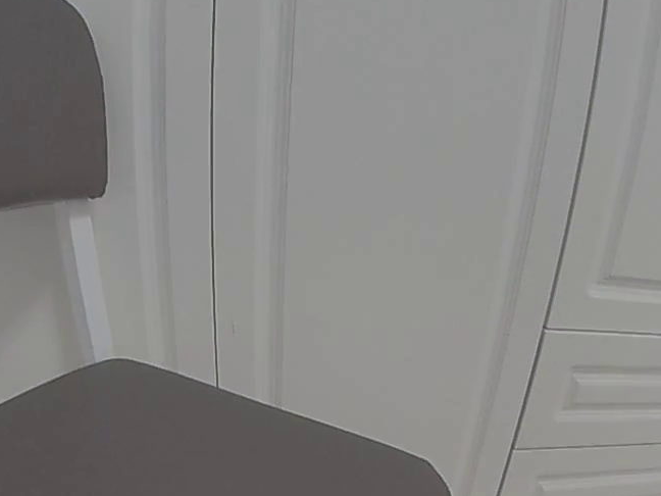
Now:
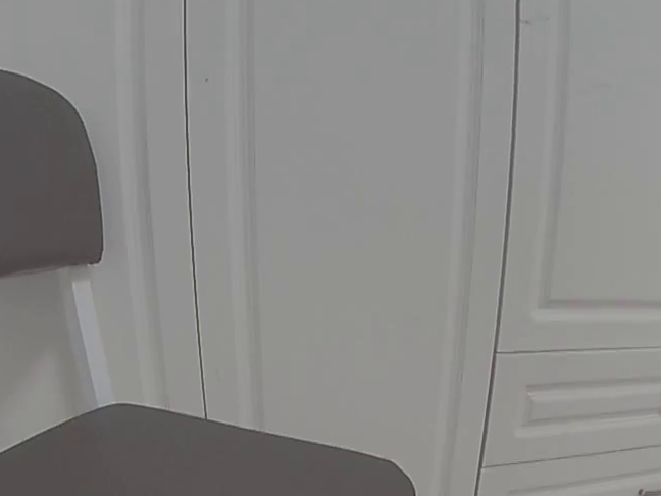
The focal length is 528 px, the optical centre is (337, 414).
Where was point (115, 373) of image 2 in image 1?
[117, 325]
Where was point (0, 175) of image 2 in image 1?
out of view
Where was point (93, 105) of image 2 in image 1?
[103, 15]
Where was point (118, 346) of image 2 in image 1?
[121, 296]
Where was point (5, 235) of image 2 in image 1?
out of view
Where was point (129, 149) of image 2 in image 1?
[144, 68]
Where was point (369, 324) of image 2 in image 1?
[408, 285]
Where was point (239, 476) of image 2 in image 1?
[248, 468]
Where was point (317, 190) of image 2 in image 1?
[361, 128]
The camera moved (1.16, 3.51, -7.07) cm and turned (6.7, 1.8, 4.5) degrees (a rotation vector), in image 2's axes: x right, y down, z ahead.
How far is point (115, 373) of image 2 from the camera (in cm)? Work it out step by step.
In image 1: (117, 325)
Lens distortion: too large to triangulate
Depth by eye ≈ 63.3 cm
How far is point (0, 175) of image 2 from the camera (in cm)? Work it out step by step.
In image 1: out of view, so can't triangulate
Depth by eye ≈ 41.0 cm
